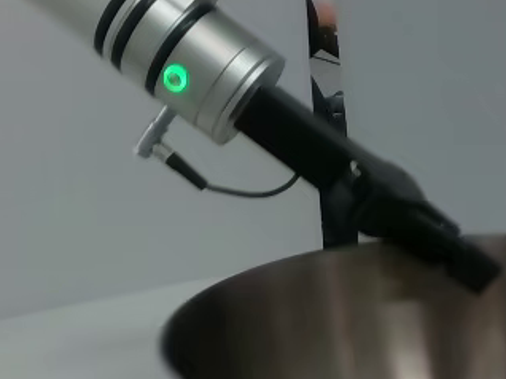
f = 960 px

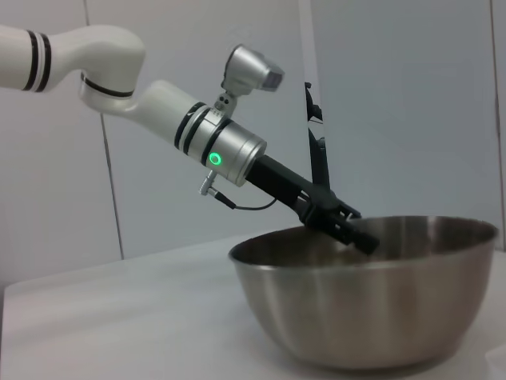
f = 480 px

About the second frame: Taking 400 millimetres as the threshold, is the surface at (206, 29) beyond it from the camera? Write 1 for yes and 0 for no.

1

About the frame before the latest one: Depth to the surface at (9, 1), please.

856 millimetres from the camera.

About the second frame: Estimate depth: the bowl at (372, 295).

350 millimetres.

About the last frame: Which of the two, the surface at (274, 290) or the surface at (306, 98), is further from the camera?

The surface at (306, 98) is farther.

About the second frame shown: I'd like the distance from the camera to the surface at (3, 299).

796 millimetres or so.

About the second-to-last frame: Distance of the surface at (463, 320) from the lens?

Around 518 millimetres.

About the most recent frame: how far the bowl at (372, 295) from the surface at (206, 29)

My estimate is 681 millimetres.

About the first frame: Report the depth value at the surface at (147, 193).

Close to 937 millimetres.

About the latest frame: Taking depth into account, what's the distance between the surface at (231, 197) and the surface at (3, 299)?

426 millimetres

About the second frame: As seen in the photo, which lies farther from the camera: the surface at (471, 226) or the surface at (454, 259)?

The surface at (471, 226) is deeper.

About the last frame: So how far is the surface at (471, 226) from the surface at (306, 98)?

Approximately 602 millimetres.

